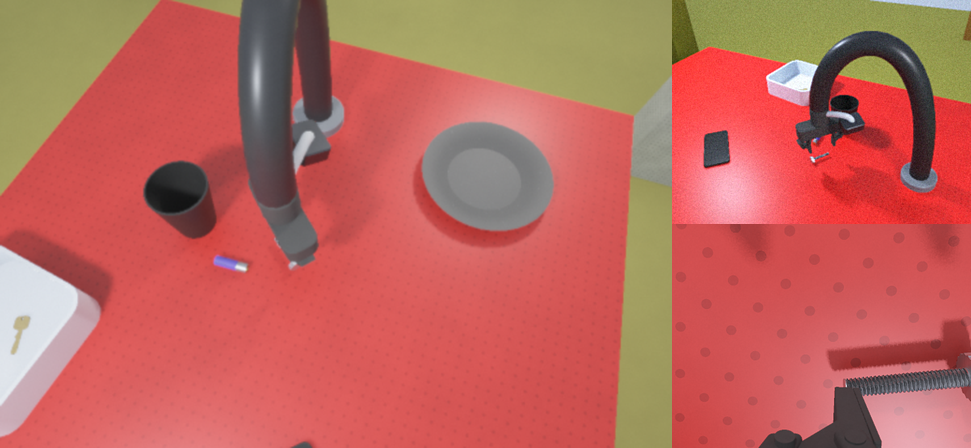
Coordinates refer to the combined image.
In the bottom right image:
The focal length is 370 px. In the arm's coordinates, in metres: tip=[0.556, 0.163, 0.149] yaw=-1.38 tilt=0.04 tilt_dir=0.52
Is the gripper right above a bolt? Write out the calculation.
Bolt: at (925, 379)
Going straight down, the gripper lands at: (904, 346)
Gap right in the picture ≈ 0.004 m
Gap up in the picture ≈ -0.009 m
Picture right, in the arm's axes = (cos(yaw), sin(yaw)) = (cos(-1.38), sin(-1.38)) = (0.190, -0.982)
Picture up, in the arm's axes = (-sin(yaw), cos(yaw)) = (0.982, 0.190)
Move = gap right × picture right + gap up × picture up = 0.004 × (0.190, -0.982) + (-0.009) × (0.982, 0.190) = (-0.008, -0.006) m
Target = tip + move = (0.556, 0.163) + (-0.008, -0.006) = (0.548, 0.157) m
Length of the move = √((-0.008)² + (-0.006)²) = 0.010 m
Lined up (within 0.02 m)? 0.010 < 0.02, so yes
